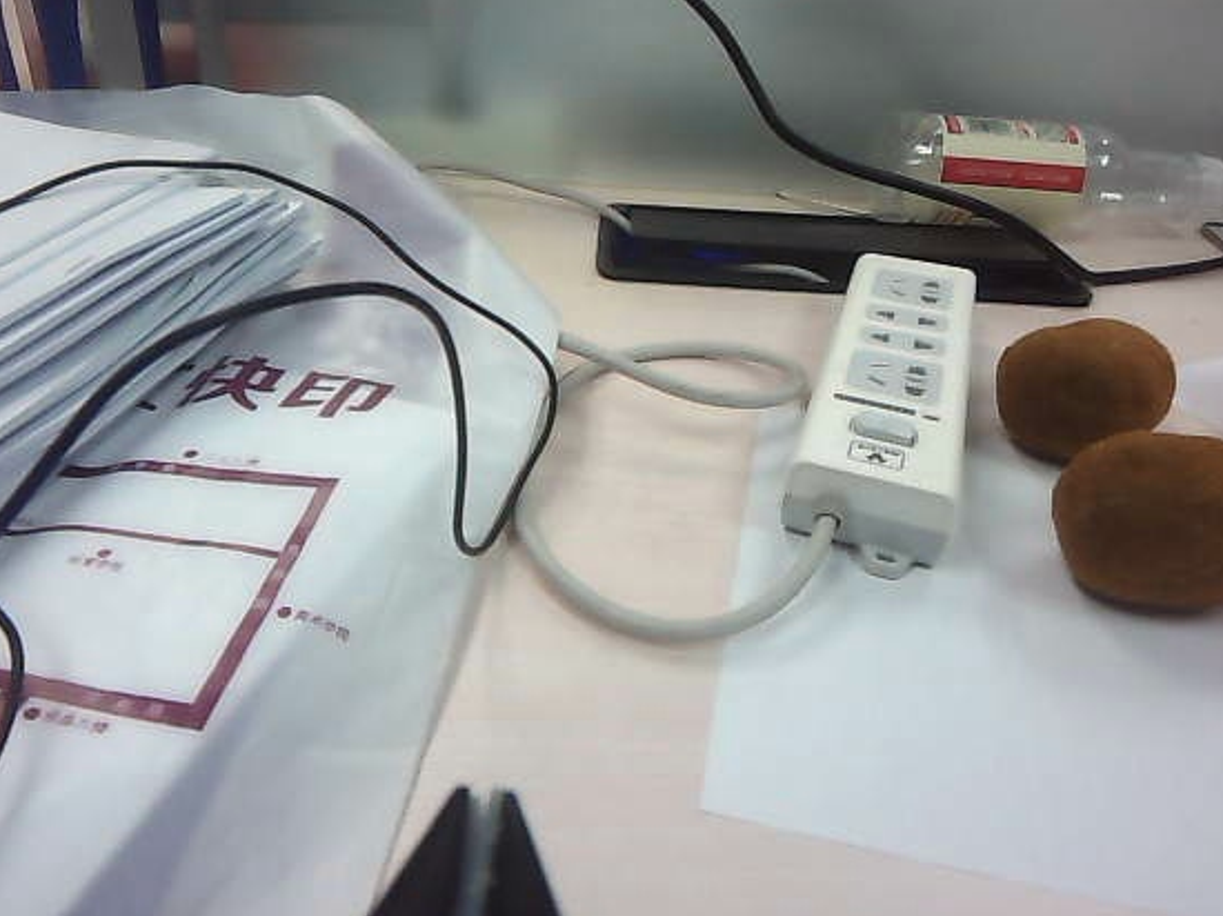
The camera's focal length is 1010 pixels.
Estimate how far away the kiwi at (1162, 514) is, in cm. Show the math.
Actual span ≈ 5.5 cm
Opposite edges: (1162, 434), (1162, 608)
Apparent span = 608 - 434 = 174 px
Depth = focal length × actual span / apparent span = 1010 × 5.5 / 174 = 31.9 cm
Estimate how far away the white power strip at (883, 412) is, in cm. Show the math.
Actual span ≈ 5.4 cm
Opposite edges: (814, 395), (963, 433)
Apparent span = √((963 - 814)² + (433 - 395)²) = 154 px
Depth = focal length × actual span / apparent span = 1010 × 5.4 / 154 = 35.4 cm
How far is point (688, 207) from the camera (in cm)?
63.0
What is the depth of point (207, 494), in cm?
31.7
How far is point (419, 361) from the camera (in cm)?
39.6
